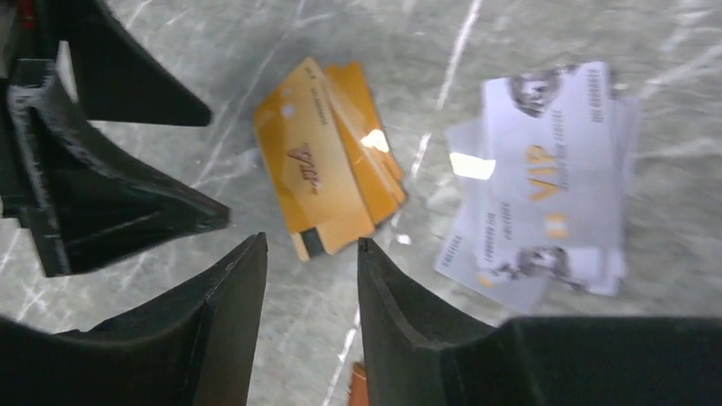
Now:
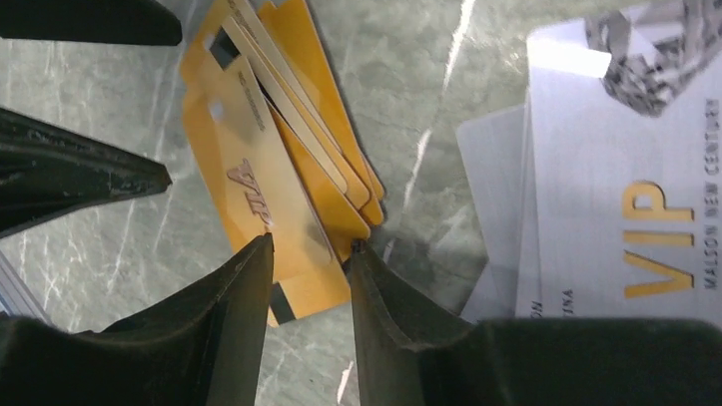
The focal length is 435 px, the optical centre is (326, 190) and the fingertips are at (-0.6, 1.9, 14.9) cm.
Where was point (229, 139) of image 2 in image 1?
[294, 129]
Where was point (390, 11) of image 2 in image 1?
[408, 72]
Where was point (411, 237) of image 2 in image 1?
[416, 196]
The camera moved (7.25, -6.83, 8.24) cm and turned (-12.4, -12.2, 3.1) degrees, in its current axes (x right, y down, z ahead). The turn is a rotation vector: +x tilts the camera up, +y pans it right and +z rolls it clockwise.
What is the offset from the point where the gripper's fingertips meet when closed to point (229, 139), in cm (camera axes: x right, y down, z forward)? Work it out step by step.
Match in image 1: (294, 129)
Lens distortion: small
Corrected for the turn = (294, 129) rotated by (12.4, 12.2, -3.1) degrees = (382, 27)
Disparity in x = 382 − 229 = 153 px
Pixels from centre = 382 − 326 = 56 px
Depth = (focal length × move right − pixels from centre × move ahead) ÷ disparity = (435 × 7.25 − 56 × 8.24) ÷ 153 = (3153.75 − 461.44) ÷ 153 = 2692.31 ÷ 153 = 17.6 cm
Right of the camera = (x − centre x) × depth ÷ focal length = (229 − 326) × 17.6 ÷ 435 = -3.9 cm
Down from the camera = (y − centre y) × depth ÷ focal length = (139 − 190) × 17.6 ÷ 435 = -2.1 cm
From the fingertips = (right, down, depth) − fingertips = (-3.9, -2.1, 17.6) − (-0.6, 1.9, 14.9) = (-3.3, -4.0, 2.7) cm
If I closed now, would that point be between the fingertips? no
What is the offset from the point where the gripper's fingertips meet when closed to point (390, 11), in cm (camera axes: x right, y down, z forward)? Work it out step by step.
Match in image 1: (408, 72)
Lens distortion: small
Corrected for the turn = (408, 72) rotated by (12.4, 12.2, -3.1) degrees = (512, -58)
Disparity in x = 512 − 390 = 122 px
Pixels from centre = 512 − 326 = 186 px
Depth = (focal length × move right − pixels from centre × move ahead) ÷ disparity = (435 × 7.25 − 186 × 8.24) ÷ 122 = (3153.75 − 1532.64) ÷ 122 = 1621.11 ÷ 122 = 13.3 cm
Right of the camera = (x − centre x) × depth ÷ focal length = (390 − 326) × 13.3 ÷ 435 = 2.0 cm
Down from the camera = (y − centre y) × depth ÷ focal length = (11 − 190) × 13.3 ÷ 435 = -5.5 cm
From the fingertips = (right, down, depth) − fingertips = (2.0, -5.5, 13.3) − (-0.6, 1.9, 14.9) = (2.6, -7.4, -1.6) cm
If I closed now, would that point be between the fingertips? no
